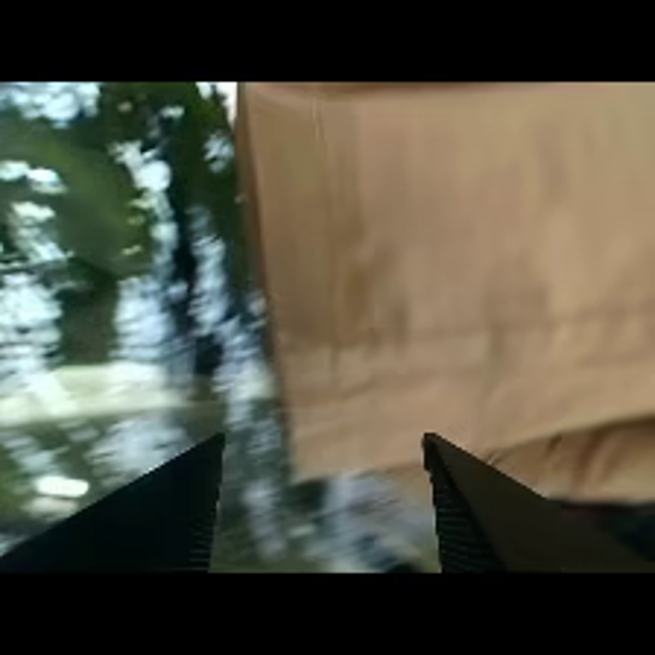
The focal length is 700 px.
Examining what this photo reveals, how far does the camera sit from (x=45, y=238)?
0.564ft

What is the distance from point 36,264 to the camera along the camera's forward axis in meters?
0.173

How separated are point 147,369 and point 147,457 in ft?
0.093

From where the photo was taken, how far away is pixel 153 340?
20.0cm

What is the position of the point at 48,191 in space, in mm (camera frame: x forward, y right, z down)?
(169, -62, -36)

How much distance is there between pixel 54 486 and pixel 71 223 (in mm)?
72

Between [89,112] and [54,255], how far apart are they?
3.6 cm

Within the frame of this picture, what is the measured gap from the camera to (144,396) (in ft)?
0.668

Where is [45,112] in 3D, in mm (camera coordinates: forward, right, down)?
(164, -61, -53)

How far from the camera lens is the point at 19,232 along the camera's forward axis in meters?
0.168

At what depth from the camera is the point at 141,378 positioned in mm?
201

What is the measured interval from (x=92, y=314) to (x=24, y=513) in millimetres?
57

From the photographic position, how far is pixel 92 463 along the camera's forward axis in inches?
7.80

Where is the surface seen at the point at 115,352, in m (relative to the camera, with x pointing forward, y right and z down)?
(0.193, -0.052, 0.004)

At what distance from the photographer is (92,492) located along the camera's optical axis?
200 millimetres

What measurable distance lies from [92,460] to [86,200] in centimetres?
7.3

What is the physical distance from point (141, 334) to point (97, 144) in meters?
0.053

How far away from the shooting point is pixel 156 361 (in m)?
0.203
